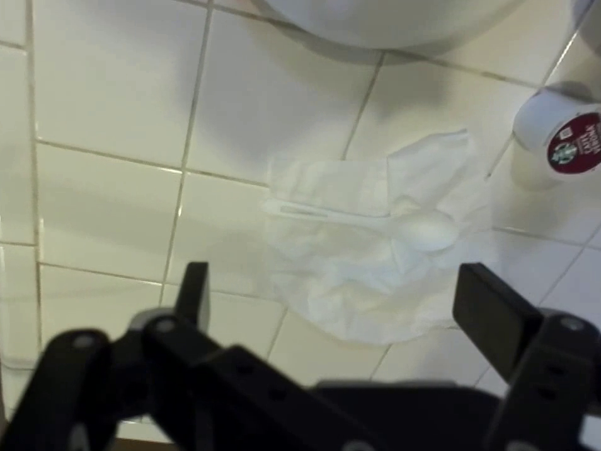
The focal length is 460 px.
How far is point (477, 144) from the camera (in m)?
0.328
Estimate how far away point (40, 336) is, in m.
0.429
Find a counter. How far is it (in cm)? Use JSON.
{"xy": [109, 214], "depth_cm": 35.4}
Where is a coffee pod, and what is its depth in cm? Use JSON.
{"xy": [556, 128], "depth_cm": 28.4}
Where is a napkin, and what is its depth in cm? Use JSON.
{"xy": [379, 297], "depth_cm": 40.7}
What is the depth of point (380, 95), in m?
0.306
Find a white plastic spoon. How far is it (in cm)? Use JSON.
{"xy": [426, 231], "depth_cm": 36.4}
